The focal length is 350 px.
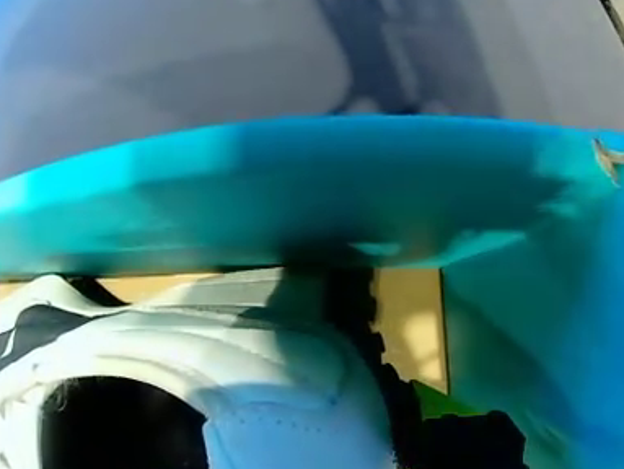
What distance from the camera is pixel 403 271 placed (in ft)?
0.572

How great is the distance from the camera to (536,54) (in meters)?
0.198

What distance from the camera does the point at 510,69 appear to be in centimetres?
19.7

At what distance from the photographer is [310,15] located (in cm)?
21.7

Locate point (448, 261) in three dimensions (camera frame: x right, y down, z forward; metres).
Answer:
(0.063, 0.012, 0.149)

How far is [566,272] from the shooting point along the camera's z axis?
0.063 m

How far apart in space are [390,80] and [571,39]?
18.4cm

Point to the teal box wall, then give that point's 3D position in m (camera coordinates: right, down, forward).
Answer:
(346, 186), at (0.006, -0.008, 0.059)

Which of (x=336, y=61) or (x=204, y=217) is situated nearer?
(x=204, y=217)

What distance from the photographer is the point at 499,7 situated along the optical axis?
20.9 centimetres

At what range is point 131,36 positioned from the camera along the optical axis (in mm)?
234

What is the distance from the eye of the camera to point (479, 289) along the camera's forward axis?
0.393 ft

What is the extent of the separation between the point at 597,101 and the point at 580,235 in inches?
9.29

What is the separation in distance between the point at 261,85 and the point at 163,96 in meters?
0.073

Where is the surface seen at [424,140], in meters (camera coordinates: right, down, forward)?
(0.016, -0.014, 0.046)

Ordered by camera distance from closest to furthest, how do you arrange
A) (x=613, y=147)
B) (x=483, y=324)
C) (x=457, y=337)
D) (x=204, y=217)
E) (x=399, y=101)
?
(x=613, y=147)
(x=204, y=217)
(x=483, y=324)
(x=457, y=337)
(x=399, y=101)

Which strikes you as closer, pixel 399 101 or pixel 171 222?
pixel 171 222

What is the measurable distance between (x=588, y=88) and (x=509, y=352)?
241 mm
